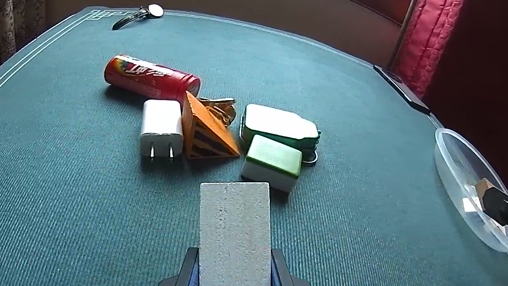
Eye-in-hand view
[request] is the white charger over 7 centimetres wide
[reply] No
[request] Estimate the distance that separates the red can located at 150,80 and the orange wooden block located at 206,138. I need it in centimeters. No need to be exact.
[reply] 8 centimetres
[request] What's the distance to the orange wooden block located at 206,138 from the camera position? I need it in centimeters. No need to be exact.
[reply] 18 centimetres
